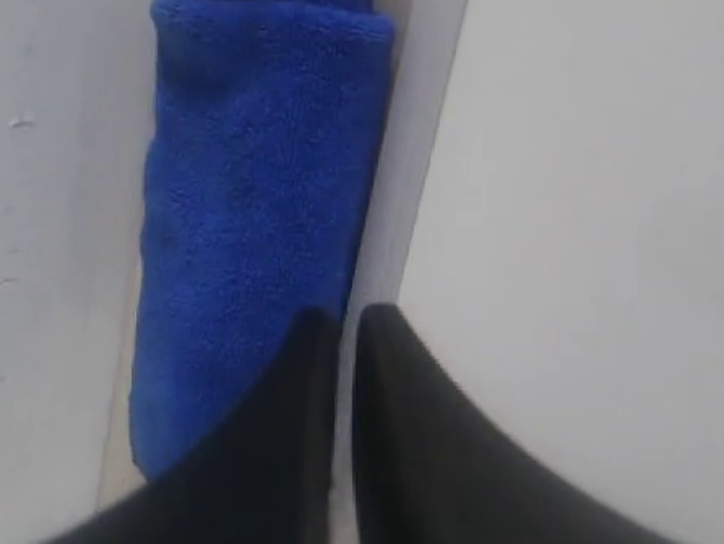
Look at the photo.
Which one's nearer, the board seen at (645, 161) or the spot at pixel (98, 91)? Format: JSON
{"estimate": "board seen at (645, 161)"}
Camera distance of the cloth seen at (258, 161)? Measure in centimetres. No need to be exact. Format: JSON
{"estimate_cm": 20}
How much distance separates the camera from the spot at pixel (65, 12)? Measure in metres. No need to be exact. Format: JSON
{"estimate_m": 0.24}
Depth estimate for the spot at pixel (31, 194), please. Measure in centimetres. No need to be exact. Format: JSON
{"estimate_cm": 26}
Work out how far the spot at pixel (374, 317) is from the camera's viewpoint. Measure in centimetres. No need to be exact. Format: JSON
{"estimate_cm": 11}
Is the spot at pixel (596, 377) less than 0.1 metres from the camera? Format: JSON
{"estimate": false}
